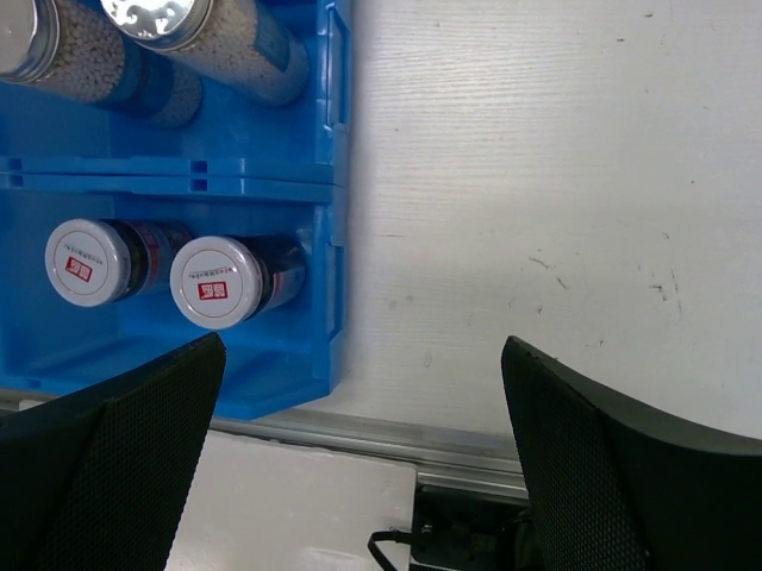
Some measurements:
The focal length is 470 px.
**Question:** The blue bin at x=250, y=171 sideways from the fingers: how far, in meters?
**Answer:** 0.071 m left.

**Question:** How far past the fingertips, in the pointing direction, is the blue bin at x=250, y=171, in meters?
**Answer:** 0.144 m.

